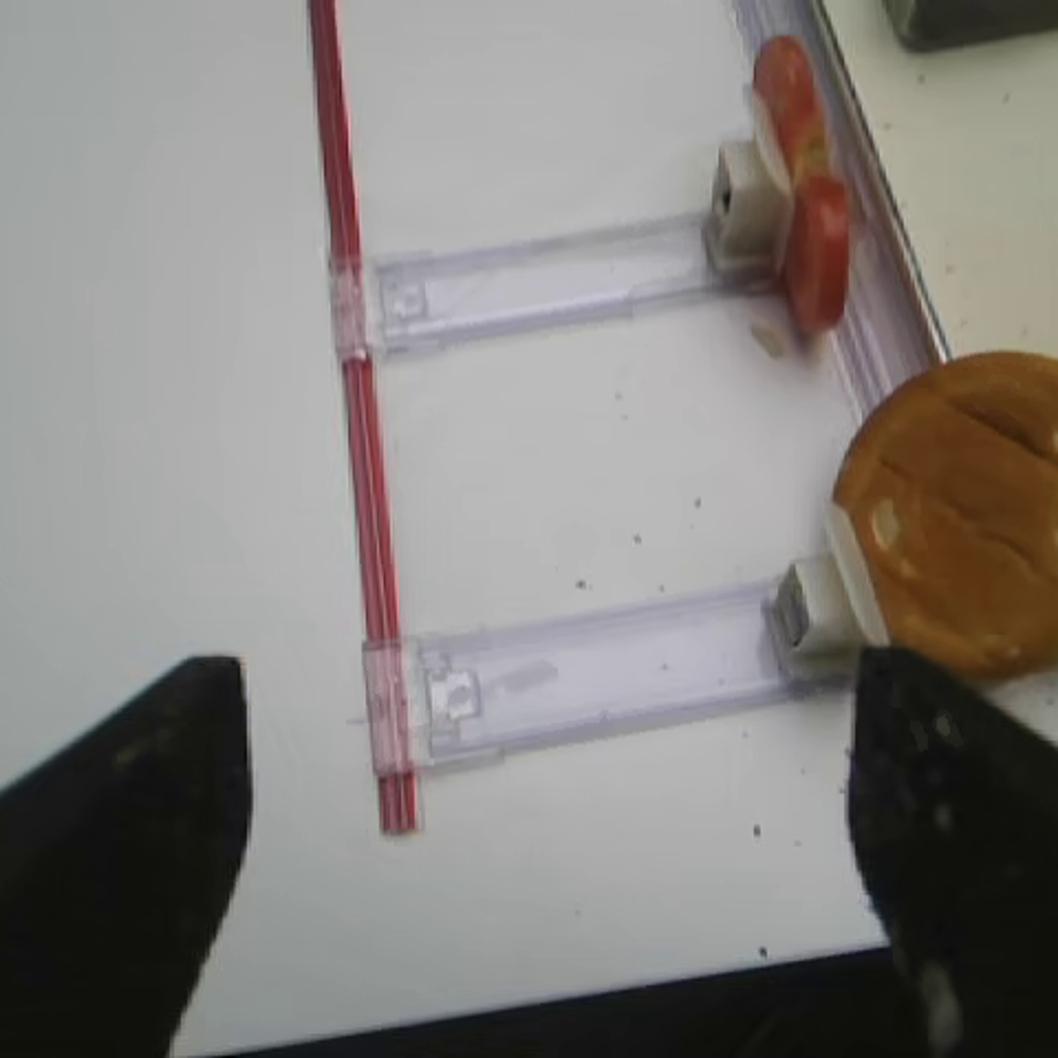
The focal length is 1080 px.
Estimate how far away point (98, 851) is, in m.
0.085
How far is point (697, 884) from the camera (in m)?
0.296
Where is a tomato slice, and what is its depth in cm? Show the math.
Pixel: (816, 252)
Edges: (816, 175), (816, 331)
Size in pixels = 331 - 175 = 156 px
Actual size ≈ 4.6 cm
Depth = focal length · actual size / size in pixels = 1080 · 4.6 / 156 = 31.8 cm
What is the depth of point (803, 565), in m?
0.289
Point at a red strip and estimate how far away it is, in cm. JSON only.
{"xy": [366, 441], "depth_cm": 35.7}
